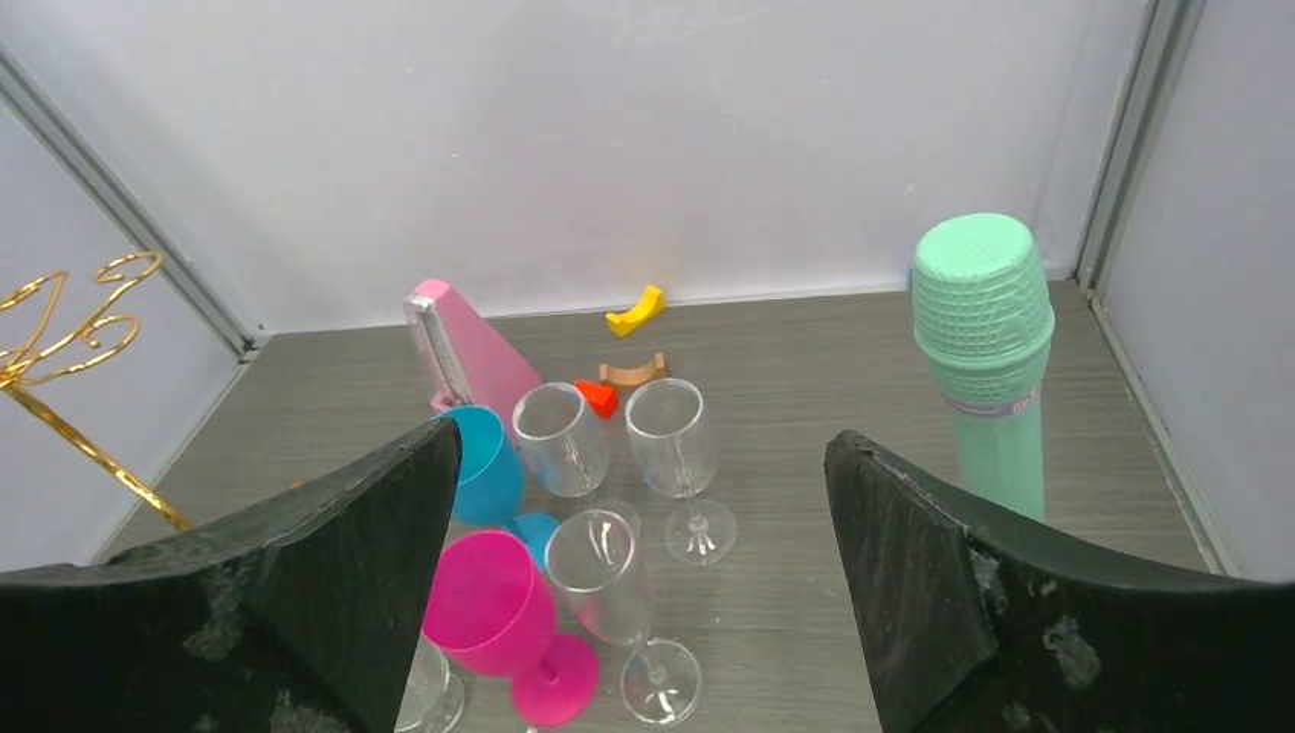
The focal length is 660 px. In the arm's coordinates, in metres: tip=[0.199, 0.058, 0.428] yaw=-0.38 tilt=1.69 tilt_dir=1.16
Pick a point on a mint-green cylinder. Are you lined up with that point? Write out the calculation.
Mint-green cylinder: at (984, 344)
Going straight down, the gripper lands: below the picture
Gap right in the picture ≈ 0.105 m
Gap up in the picture ≈ 0.070 m
Picture right, in the arm's axes = (cos(yaw), sin(yaw)) = (cos(-0.38), sin(-0.38)) = (0.929, -0.371)
Picture up, in the arm's axes = (-sin(yaw), cos(yaw)) = (0.371, 0.929)
Move = gap right × picture right + gap up × picture up = 0.105 × (0.929, -0.371) + 0.070 × (0.371, 0.929) = (0.124, 0.026) m
Target = tip + move = (0.199, 0.058) + (0.124, 0.026) = (0.323, 0.084) m
Distance to move = √(0.124² + 0.026²) = 0.127 m
Lined up (within 0.02 m)? 0.127 ≥ 0.02, so no
